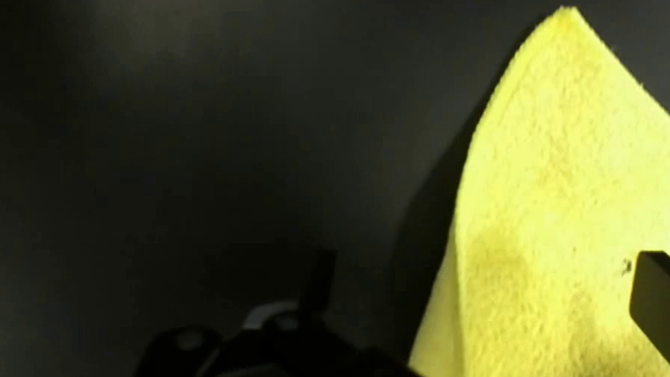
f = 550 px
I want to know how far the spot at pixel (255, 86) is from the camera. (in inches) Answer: 6.7 inches
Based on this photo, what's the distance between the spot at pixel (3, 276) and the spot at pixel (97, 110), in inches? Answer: 2.1 inches
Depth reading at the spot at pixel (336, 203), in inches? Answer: 7.0 inches
